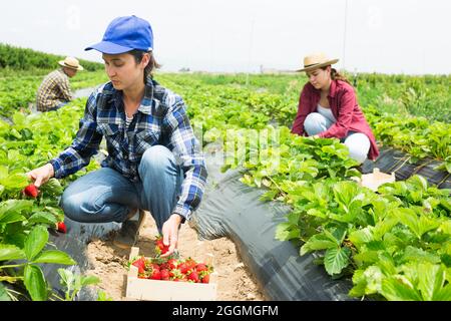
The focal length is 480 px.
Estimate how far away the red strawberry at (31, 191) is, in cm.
221.1
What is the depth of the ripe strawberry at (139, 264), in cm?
234.6
